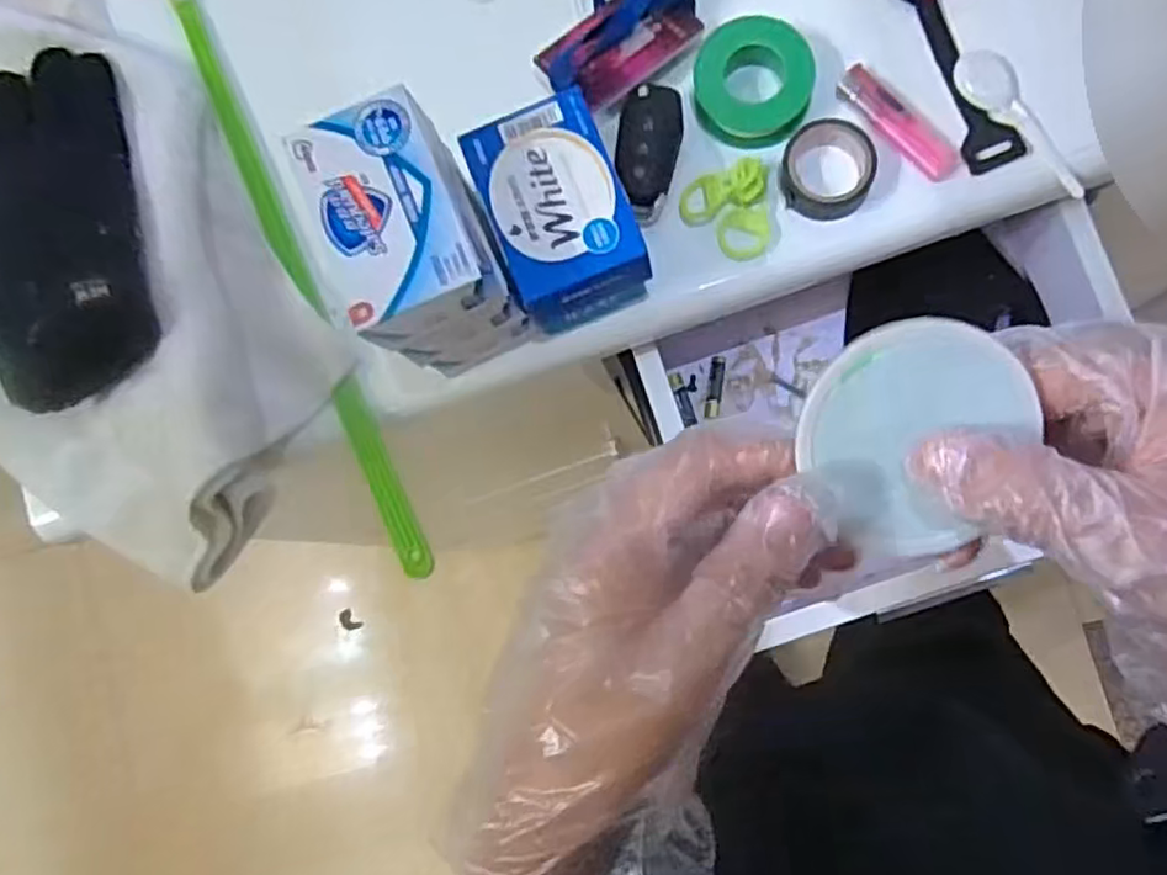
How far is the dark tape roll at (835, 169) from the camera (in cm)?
45.4
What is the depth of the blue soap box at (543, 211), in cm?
42.5
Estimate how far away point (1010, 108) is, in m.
0.455
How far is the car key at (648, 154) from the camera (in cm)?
45.7
